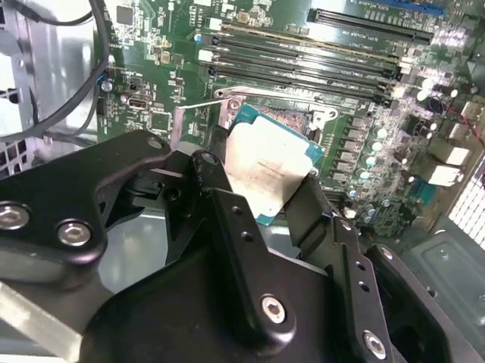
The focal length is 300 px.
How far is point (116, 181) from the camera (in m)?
0.084
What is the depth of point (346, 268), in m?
0.090
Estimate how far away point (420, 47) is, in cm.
23.1
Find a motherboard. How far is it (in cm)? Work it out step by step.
Pixel: (367, 77)
Edge pixels: (98, 118), (478, 118)
Size in pixels = 478 - 98 = 380 px
Physical size ≈ 31.3 cm
Depth = focal length × physical size / size in pixels = 300 × 31.3 / 380 = 24.7 cm
